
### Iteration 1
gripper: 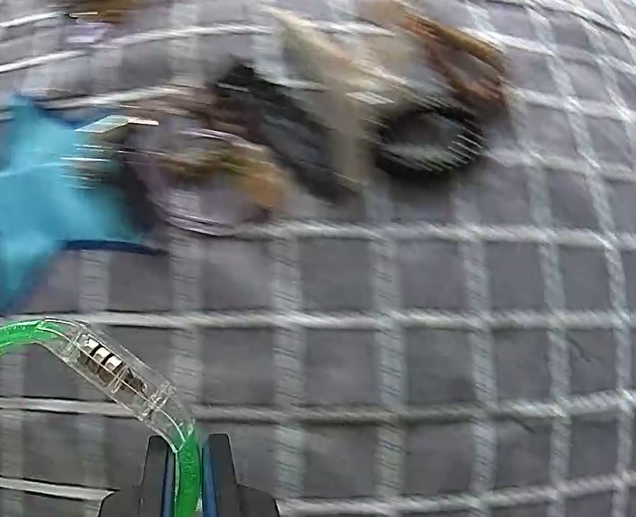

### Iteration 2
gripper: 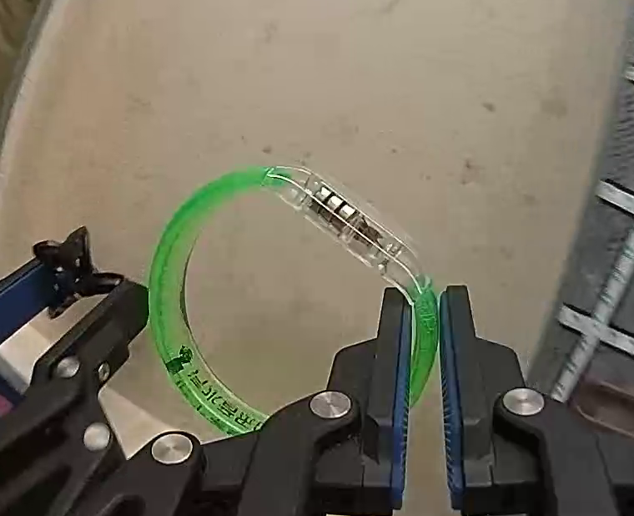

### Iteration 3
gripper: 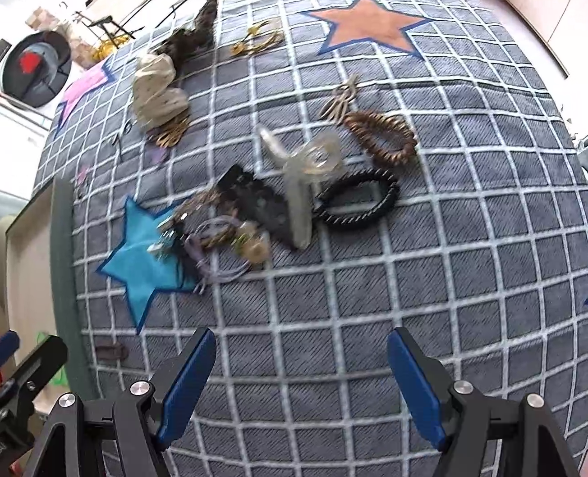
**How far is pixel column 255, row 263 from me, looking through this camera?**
~20.4 centimetres

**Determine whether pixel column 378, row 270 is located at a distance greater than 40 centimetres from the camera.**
No

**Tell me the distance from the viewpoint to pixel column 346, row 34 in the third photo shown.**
~23.7 centimetres

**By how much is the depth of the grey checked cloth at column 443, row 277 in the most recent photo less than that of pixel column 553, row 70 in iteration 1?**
6.9 centimetres

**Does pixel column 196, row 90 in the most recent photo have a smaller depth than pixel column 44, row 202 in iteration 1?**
No

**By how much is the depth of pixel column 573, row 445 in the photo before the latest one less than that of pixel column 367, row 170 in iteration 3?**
13.6 centimetres

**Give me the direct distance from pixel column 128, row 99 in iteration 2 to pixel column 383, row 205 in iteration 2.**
~11.1 centimetres

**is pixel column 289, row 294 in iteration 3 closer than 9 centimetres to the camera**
No

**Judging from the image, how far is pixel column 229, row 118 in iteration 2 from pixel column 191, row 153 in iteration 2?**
~1.9 centimetres

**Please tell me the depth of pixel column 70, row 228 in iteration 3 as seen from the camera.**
~26.0 centimetres

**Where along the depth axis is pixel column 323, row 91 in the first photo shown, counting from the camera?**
~23.3 centimetres

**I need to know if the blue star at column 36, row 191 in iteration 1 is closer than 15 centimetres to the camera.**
No

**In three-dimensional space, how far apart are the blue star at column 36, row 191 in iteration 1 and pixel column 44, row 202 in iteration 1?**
~0.9 centimetres

